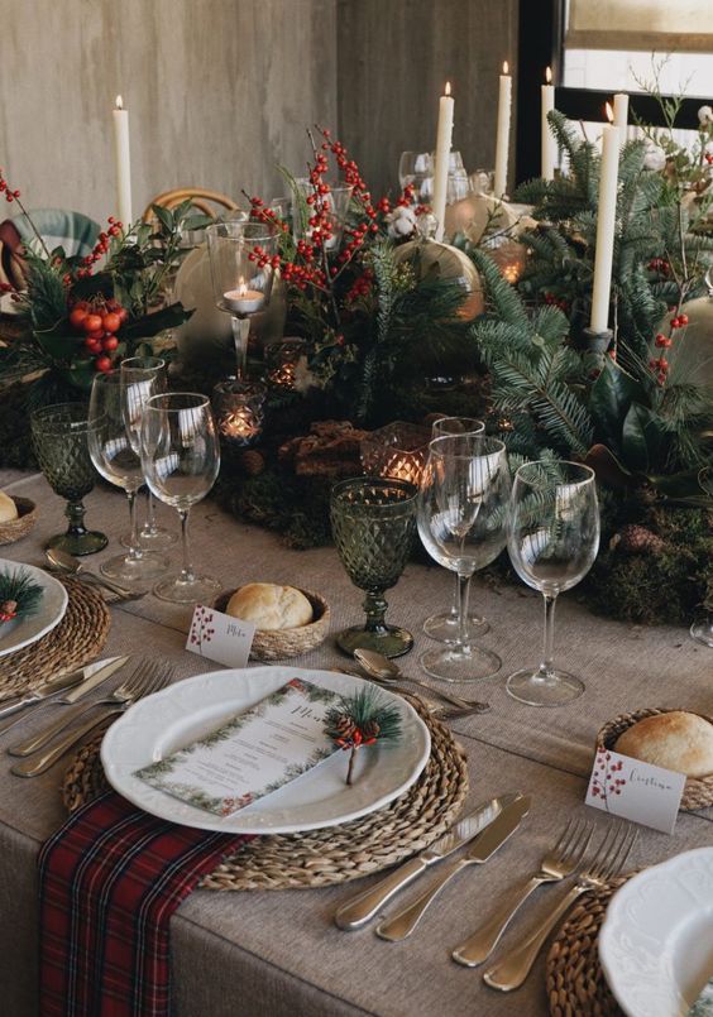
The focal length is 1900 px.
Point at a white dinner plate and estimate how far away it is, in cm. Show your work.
Pixel: (281, 805)
Endpoints: (104, 739), (420, 770)
Apparent span = sqrt((420 - 104)**2 + (770 - 739)**2) = 318 px
Actual span ~ 27.0 cm
Distance = focal length * actual span / apparent span = 1900 * 27.0 / 318 = 161.3 cm
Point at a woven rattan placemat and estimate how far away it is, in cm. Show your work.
Pixel: (325, 843)
Endpoints: (71, 809), (458, 812)
Apparent span = sqrt((458 - 71)**2 + (812 - 809)**2) = 387 px
Actual span ~ 31.4 cm
Distance = focal length * actual span / apparent span = 1900 * 31.4 / 387 = 154.2 cm
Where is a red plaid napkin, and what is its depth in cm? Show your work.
Pixel: (115, 907)
Endpoints: (77, 1016), (148, 816)
Apparent span = sqrt((148 - 77)**2 + (1016 - 816)**2) = 212 px
Actual span ~ 17.2 cm
Distance = focal length * actual span / apparent span = 1900 * 17.2 / 212 = 154.2 cm
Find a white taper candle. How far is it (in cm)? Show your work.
Pixel: (604, 224)
Endpoints: (599, 330), (607, 102)
Apparent span = sqrt((607 - 599)**2 + (330 - 102)**2) = 228 px
Actual span ~ 25.0 cm
Distance = focal length * actual span / apparent span = 1900 * 25.0 / 228 = 208.3 cm
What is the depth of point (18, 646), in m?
1.801
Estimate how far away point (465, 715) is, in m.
1.759
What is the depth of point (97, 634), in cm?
187.7
